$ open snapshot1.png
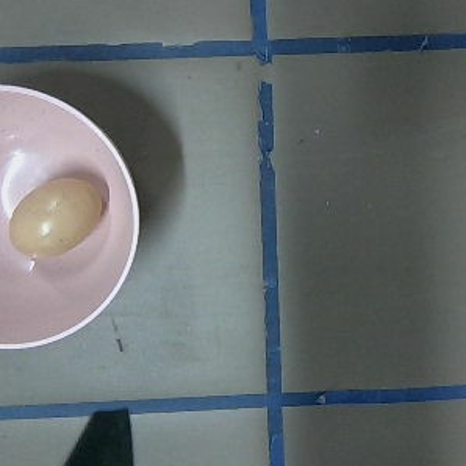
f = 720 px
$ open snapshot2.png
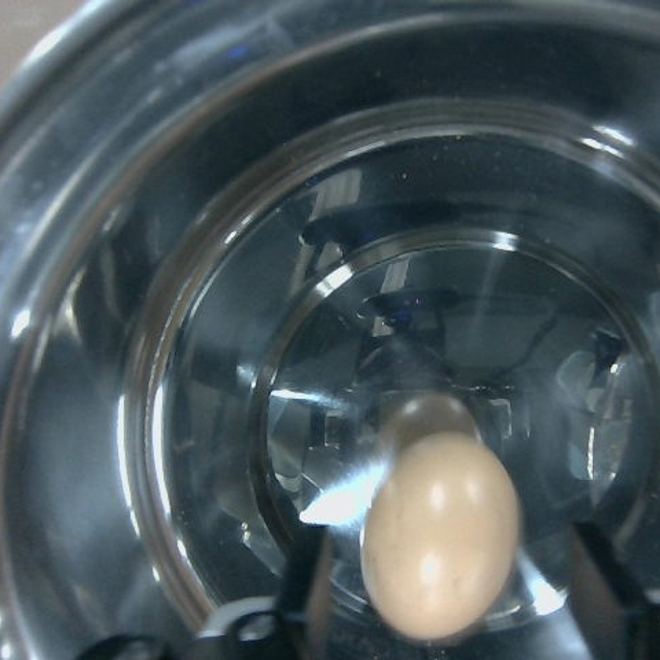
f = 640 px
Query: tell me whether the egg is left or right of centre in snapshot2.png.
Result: right
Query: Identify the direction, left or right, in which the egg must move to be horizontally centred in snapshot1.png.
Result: right
